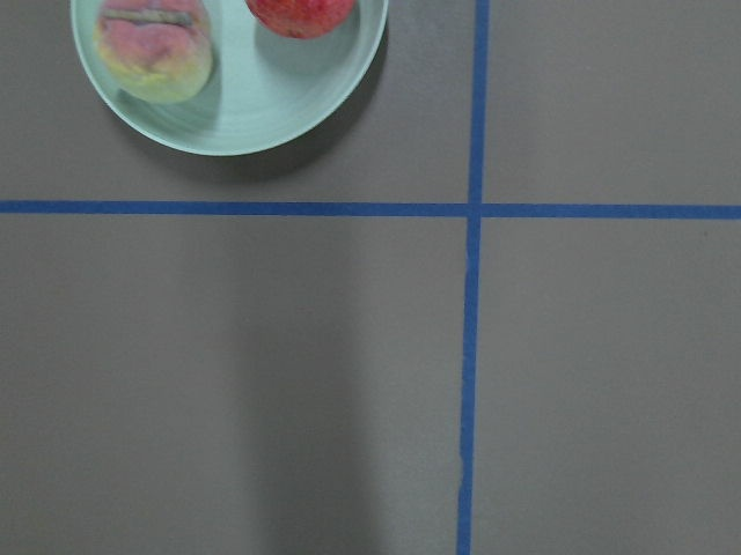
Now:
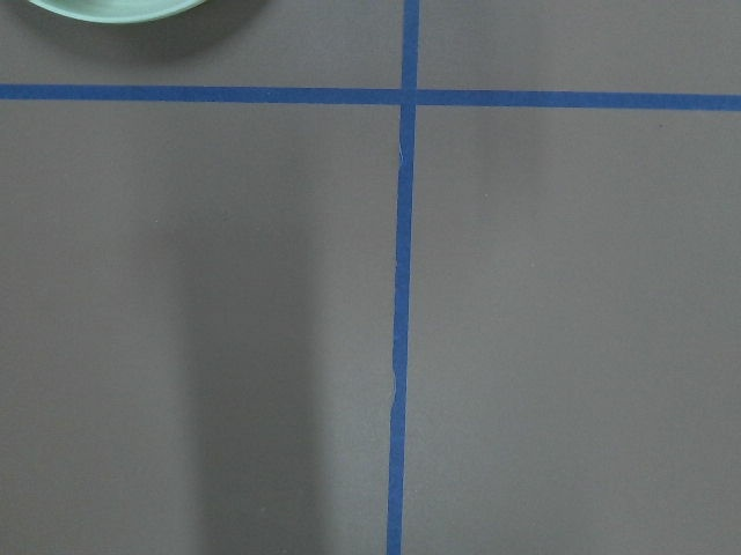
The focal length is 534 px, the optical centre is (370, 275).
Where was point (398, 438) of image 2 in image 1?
[467, 520]
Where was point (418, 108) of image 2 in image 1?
[483, 219]
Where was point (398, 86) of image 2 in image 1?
[465, 200]
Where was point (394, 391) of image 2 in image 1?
[463, 476]
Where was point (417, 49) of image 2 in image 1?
[481, 168]
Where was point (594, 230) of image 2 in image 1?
[647, 328]
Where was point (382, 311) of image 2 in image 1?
[451, 402]
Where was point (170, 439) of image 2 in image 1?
[257, 518]
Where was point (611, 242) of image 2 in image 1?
[663, 339]
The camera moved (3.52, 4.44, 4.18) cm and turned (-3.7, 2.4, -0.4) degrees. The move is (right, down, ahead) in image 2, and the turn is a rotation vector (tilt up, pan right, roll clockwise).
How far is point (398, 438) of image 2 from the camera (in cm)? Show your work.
Match in image 1: (467, 520)
Lens distortion: small
With the camera's turn undone = (467, 520) rotated by (3.7, -2.4, 0.4) degrees = (440, 479)
Disparity in x = 440 − 398 = 42 px
Pixels from centre = 440 − 370 = 70 px
Depth = (focal length × move right − pixels from centre × move ahead) ÷ disparity = (534 × 3.52 − 70 × 4.18) ÷ 42 = (1879.68 − 292.6) ÷ 42 = 1587.08 ÷ 42 = 37.8 cm
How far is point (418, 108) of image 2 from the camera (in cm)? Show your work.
Match in image 1: (483, 219)
Lens distortion: small
With the camera's turn undone = (483, 219) rotated by (3.7, -2.4, 0.4) degrees = (461, 185)
Disparity in y = 185 − 108 = 77 px
Pixels from centre = 185 − 275 = -90 px
Depth = (focal length × move down − pixels from centre × move ahead) ÷ disparity = (534 × 4.44 − (-90) × 4.18) ÷ 77 = (2370.96 − (-376.2)) ÷ 77 = 2747.16 ÷ 77 = 35.7 cm
